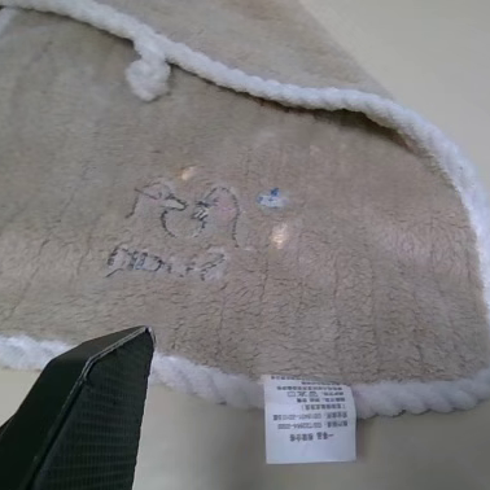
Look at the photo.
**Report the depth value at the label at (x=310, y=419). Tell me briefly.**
The label at (x=310, y=419) sits about 141 mm away.

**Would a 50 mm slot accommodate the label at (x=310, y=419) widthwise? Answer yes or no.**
yes

